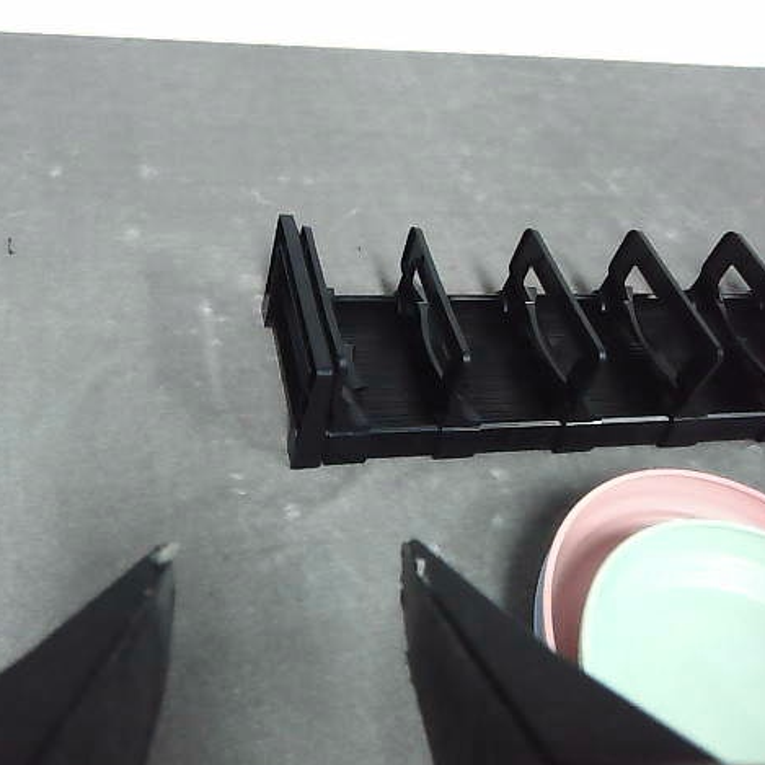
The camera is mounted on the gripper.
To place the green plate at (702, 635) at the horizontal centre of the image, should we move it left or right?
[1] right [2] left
[2] left
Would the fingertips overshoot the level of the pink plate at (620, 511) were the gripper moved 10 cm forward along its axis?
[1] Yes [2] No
[2] No
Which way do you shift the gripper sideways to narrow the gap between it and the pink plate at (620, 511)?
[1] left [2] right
[2] right
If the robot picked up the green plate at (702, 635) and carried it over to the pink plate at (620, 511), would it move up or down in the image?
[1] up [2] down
[1] up
